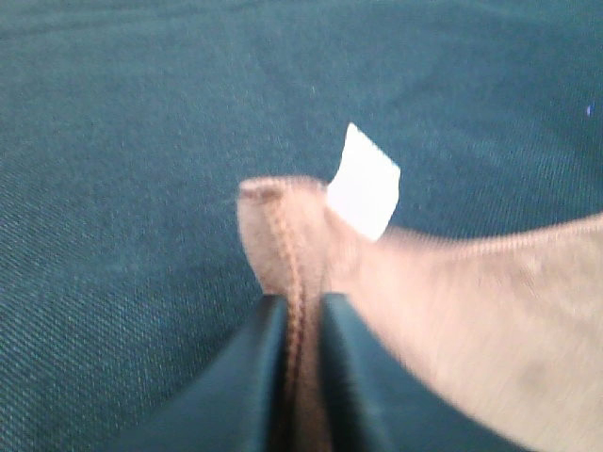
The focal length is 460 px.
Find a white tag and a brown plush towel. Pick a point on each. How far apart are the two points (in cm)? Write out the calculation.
White tag: pixel (363, 188), depth ≈ 22.9 cm
Brown plush towel: pixel (493, 319), depth ≈ 18.5 cm
Gap across the image ≈ 7.0 cm
Depth gap = 22.9 − 18.5 = 4.4 cm
Distance = √(gap across the image² + depth gap²) = √(7.0² + 4.4²) = 8.3 cm
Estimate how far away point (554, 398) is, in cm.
16.6
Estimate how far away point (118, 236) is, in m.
0.21
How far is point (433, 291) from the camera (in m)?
0.19
